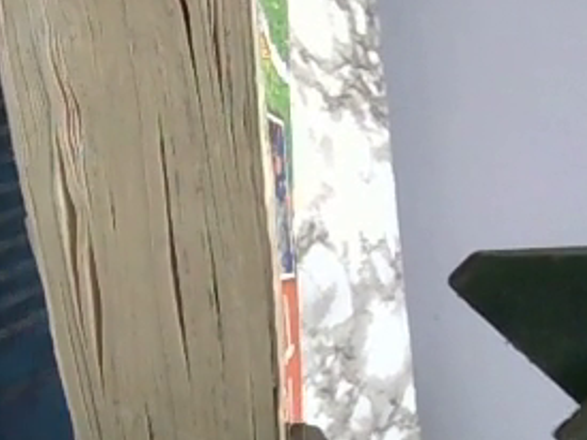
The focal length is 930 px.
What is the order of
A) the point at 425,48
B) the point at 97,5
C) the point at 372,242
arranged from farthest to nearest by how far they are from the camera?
the point at 425,48 > the point at 372,242 > the point at 97,5

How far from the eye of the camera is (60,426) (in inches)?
8.57

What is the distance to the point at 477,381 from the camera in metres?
0.72

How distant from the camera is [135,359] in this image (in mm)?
108

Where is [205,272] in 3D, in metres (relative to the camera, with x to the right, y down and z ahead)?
(-0.010, 0.006, 0.107)

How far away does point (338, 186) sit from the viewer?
566mm

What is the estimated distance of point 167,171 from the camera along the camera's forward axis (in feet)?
0.35

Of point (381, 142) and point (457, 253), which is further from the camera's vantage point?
point (457, 253)

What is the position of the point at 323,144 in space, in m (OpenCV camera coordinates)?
(0.016, -0.042, 0.546)

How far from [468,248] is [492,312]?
0.45 m

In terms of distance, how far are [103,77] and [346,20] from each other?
0.52 m

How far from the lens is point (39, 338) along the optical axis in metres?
0.22

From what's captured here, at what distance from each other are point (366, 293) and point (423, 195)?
14.7 cm

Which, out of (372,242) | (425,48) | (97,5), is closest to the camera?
(97,5)

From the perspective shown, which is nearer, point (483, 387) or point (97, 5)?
point (97, 5)

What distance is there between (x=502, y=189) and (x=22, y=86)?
0.62m

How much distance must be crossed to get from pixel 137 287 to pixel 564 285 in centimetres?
18.8

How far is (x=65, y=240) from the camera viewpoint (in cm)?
10.8

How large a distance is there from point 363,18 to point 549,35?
139 millimetres

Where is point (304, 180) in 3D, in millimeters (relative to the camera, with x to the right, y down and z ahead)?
(5, -20, 515)

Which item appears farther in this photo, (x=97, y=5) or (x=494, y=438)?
(x=494, y=438)

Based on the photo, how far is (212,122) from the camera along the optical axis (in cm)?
10.7

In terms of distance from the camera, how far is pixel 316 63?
21.72 inches
